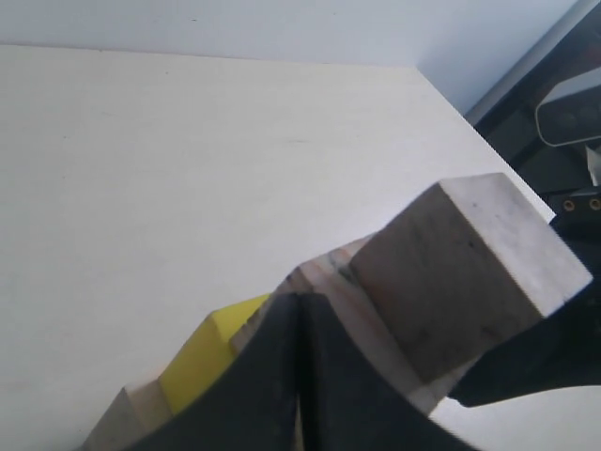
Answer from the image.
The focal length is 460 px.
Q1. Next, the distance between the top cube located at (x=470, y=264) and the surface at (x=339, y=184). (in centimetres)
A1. about 40.0 cm

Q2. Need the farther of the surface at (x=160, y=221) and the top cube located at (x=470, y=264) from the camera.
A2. the surface at (x=160, y=221)

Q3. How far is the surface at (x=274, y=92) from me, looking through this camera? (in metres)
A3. about 0.561 m

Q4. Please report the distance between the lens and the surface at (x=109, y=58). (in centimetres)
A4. about 43.9 cm

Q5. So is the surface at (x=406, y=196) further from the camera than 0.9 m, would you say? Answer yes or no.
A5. no

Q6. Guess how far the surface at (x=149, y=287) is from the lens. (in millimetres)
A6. about 313 mm

